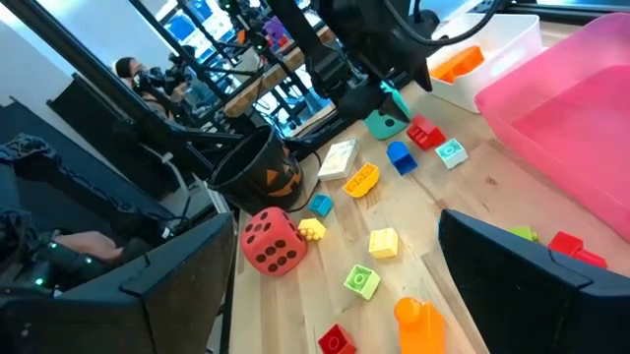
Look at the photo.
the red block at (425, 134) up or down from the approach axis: Down.
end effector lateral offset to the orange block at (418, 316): Right: 8.7 centimetres.
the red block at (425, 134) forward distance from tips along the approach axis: 40.9 centimetres.
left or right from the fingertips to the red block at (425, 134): Right.
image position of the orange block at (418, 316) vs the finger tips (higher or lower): Lower.
